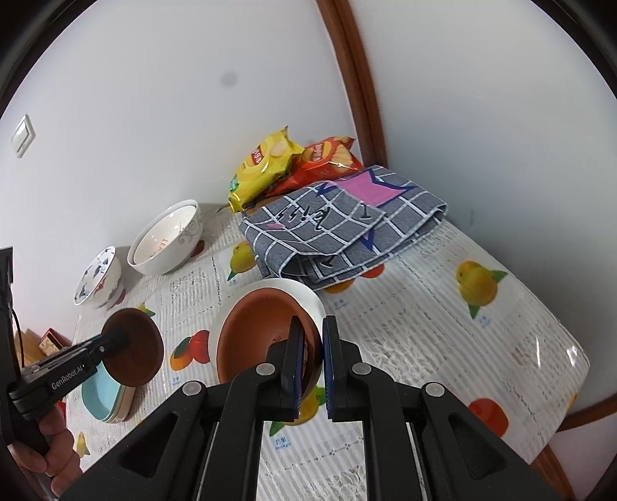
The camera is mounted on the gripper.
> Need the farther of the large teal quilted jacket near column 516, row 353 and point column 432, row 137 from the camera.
no large teal quilted jacket in this image
> Can you tell if the table near column 501, row 347 is more than 38 centimetres away from the camera? True or false?
false
> I'd like to know the distance between the dark brown bowl near column 135, row 347 and point column 420, row 108. No need to be exact.
~58 centimetres
> camera distance: the white bowl near column 308, row 293 less than point column 166, row 224? True or false?
true
> Estimate the distance between the camera and point column 306, row 336. No need to be exact.
~10 centimetres
> At what distance from the camera does the orange-brown bowl near column 258, row 327 appear? No need to be exact.
~13 centimetres
> How far is point column 131, row 310 from point column 480, row 396? No need to be exact.
~34 centimetres
